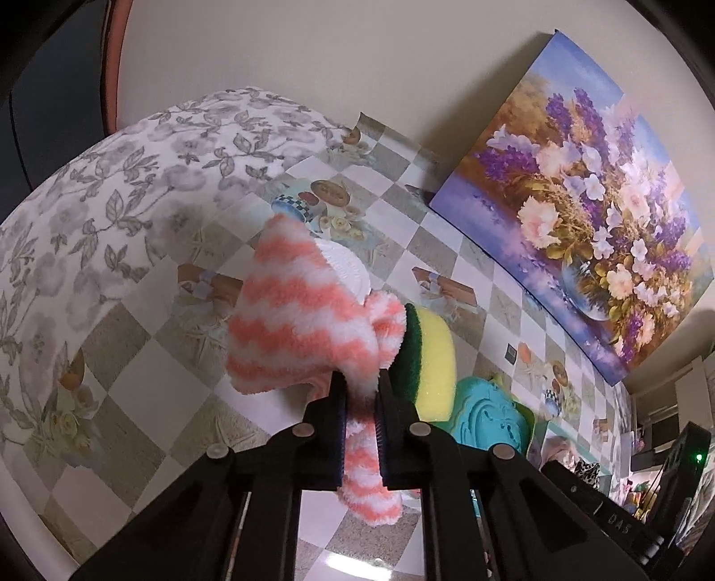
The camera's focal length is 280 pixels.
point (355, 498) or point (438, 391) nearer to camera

point (355, 498)

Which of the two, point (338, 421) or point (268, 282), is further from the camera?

point (268, 282)

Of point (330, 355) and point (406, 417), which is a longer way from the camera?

point (330, 355)

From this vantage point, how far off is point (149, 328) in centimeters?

roughly 17.3 centimeters

